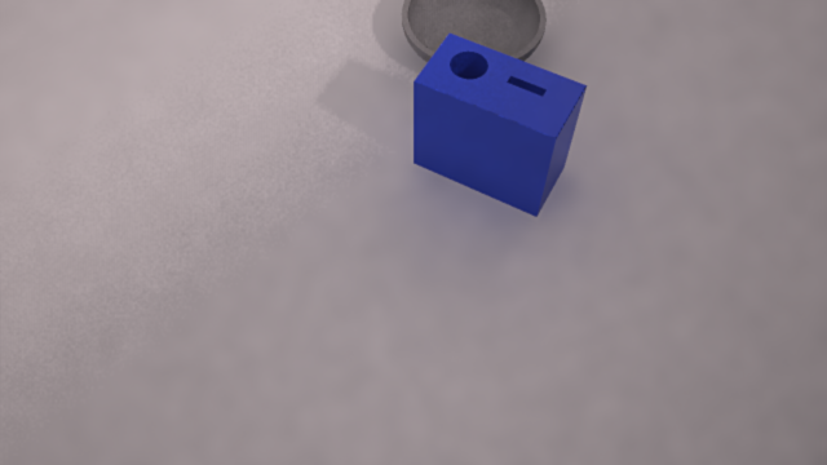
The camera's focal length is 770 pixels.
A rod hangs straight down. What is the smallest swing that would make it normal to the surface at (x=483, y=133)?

90 deg

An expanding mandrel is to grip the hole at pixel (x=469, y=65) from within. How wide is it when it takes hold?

0.9 inches

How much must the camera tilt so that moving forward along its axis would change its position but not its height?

58 deg

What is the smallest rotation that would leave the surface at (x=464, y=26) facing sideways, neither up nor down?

90 deg

